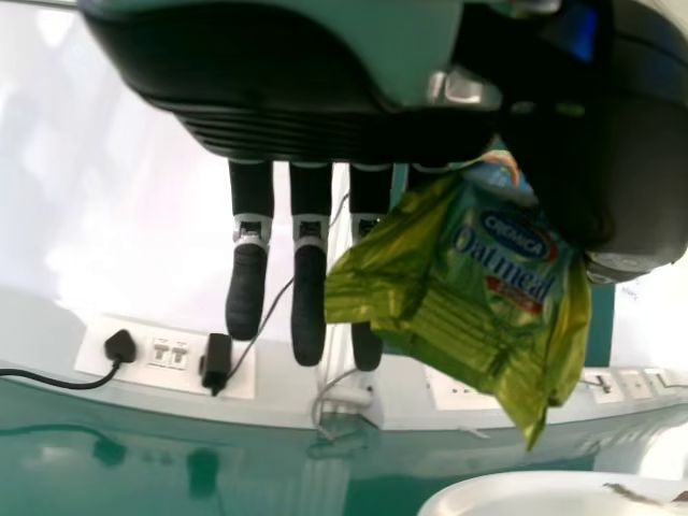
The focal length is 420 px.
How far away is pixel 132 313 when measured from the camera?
1.452 feet

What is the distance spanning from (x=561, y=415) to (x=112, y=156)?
692mm

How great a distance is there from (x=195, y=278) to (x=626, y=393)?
690 mm

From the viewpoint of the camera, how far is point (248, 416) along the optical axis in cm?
39.4

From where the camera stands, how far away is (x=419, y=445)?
0.41 m

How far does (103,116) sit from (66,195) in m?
0.12

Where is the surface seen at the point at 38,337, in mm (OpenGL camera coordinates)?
(-332, -95, -364)

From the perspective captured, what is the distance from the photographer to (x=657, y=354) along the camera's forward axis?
0.74 meters

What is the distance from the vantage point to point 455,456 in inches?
15.57

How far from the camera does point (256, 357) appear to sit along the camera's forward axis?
451 mm

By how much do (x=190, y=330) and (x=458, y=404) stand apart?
32.3cm

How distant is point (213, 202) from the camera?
51.1 cm

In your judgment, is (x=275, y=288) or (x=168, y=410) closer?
(x=168, y=410)

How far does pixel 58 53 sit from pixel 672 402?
1196mm

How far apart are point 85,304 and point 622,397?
792 mm

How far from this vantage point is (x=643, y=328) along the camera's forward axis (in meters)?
0.75

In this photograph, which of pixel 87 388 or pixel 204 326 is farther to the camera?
pixel 204 326

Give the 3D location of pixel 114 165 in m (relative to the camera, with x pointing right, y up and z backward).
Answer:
(-0.300, 0.103, -0.476)

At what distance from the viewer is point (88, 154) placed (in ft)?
1.53

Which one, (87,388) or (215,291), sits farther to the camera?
(215,291)

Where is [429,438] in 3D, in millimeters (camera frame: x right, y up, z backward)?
(83, -208, -428)
